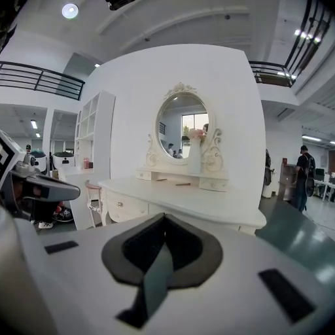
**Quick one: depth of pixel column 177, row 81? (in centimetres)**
73.7cm

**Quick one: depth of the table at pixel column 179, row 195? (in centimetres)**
49.3cm

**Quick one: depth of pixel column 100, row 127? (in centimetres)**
110.6cm

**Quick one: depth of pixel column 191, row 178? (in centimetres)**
73.4cm

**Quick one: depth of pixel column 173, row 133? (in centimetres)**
82.9cm

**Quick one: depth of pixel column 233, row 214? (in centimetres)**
29.8cm

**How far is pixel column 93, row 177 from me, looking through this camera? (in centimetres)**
109.9cm

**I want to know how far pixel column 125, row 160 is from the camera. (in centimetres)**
111.2cm

